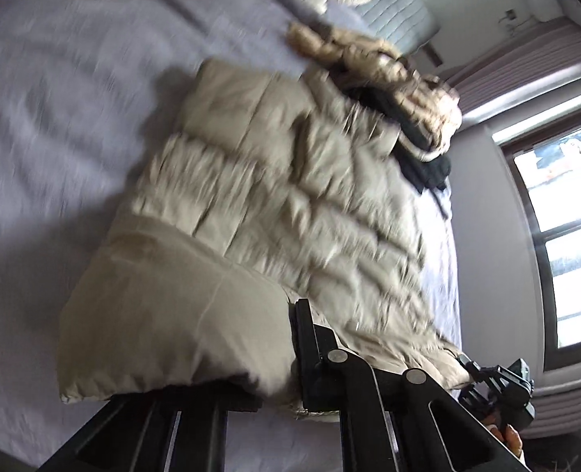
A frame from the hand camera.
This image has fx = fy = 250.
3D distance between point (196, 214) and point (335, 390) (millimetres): 217
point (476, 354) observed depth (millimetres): 805
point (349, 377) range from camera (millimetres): 66
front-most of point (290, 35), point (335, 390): point (335, 390)
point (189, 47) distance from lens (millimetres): 340
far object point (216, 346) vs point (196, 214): point (196, 214)
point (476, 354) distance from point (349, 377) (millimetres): 1200
